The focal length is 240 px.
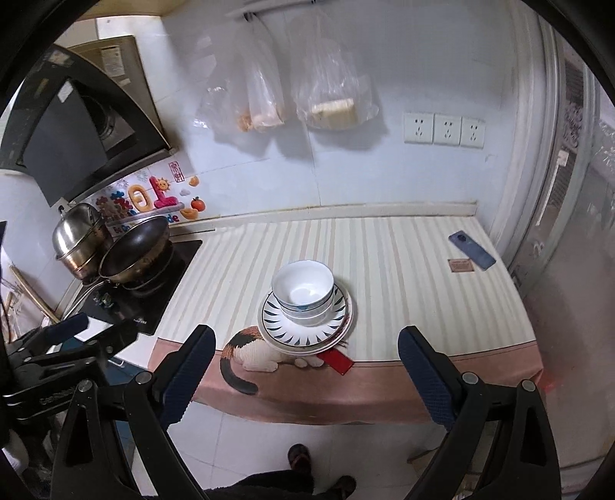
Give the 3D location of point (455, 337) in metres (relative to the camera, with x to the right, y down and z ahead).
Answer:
(0.320, 0.162, 0.426)

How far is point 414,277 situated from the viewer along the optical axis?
0.56 metres

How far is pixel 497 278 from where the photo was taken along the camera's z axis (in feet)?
1.64

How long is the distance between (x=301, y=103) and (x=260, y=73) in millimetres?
126

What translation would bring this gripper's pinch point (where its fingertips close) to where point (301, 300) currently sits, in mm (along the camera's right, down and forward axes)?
(-14, 42, 367)

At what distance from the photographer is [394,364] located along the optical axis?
42.2 cm

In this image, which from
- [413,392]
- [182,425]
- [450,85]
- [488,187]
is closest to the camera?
[413,392]

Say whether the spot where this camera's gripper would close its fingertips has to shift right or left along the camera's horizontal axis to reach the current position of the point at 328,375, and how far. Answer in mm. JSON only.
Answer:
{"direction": "right", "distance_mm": 41}

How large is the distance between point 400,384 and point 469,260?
40.4 cm

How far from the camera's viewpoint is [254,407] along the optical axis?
0.47 meters

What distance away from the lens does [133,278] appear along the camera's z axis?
596 millimetres

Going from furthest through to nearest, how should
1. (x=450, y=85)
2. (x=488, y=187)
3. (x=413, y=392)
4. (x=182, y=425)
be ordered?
(x=182, y=425) > (x=488, y=187) > (x=450, y=85) > (x=413, y=392)

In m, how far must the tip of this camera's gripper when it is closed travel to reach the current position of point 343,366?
0.35

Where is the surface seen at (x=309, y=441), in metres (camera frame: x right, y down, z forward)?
(0.010, 0.864, 0.920)

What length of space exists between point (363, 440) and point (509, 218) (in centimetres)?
109.8

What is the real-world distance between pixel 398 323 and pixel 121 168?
0.96 meters

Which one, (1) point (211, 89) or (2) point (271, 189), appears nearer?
(1) point (211, 89)

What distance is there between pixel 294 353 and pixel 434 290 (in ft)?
1.18

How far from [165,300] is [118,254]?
305 mm

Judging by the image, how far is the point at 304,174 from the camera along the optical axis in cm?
69.2

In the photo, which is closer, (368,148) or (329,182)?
(368,148)

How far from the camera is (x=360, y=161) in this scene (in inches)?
25.25

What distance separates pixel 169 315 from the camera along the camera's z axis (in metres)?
0.60

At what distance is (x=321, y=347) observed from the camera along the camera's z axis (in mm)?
433

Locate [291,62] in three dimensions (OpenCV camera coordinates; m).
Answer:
(-0.039, -0.488, 0.431)

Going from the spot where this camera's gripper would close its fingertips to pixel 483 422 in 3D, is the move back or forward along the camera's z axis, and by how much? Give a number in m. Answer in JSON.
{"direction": "back", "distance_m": 0.084}

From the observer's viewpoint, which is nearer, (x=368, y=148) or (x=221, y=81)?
(x=221, y=81)
